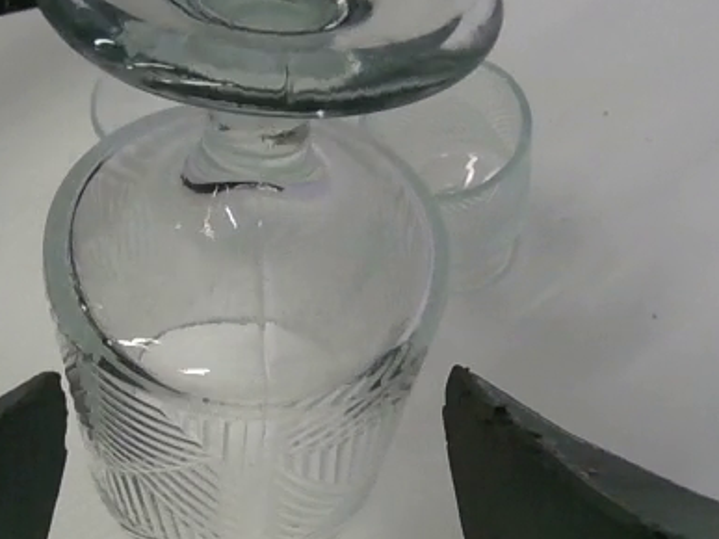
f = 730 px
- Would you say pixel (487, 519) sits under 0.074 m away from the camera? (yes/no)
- No
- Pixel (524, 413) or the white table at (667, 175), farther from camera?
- Of pixel (524, 413) and the white table at (667, 175), the more distant from the viewpoint is the white table at (667, 175).
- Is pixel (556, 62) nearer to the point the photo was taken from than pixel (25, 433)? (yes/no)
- No
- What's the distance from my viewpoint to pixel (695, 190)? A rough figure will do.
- The depth of pixel (695, 190) is 0.38 m.
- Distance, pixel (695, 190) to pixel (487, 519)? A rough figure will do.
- The distance separating pixel (695, 190) and pixel (487, 519) is roughly 0.31 m.
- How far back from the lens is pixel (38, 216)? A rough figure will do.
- The distance between the lens and pixel (38, 216) is 0.46 m.
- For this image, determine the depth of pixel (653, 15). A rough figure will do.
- The camera is separated from pixel (653, 15) by 0.43 m.
